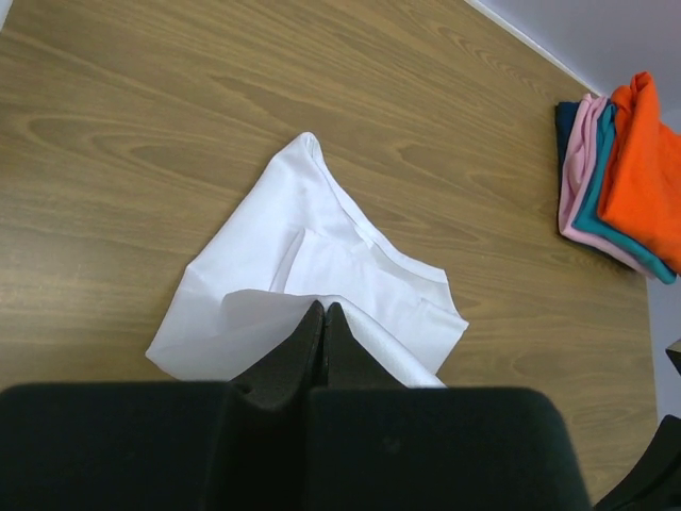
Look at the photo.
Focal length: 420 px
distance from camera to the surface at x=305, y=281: 33.3 centimeters.
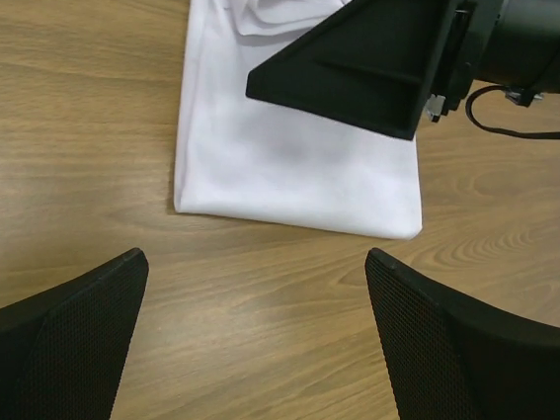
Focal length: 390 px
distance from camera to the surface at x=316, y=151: 26.7 centimeters.
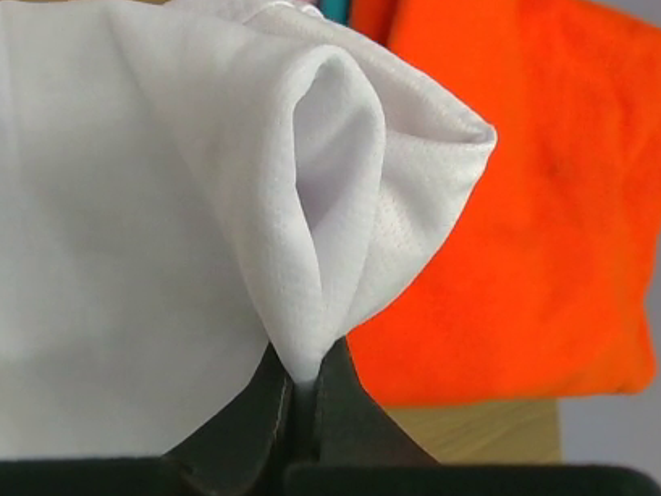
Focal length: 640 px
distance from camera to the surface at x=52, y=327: 16.5 centimeters.
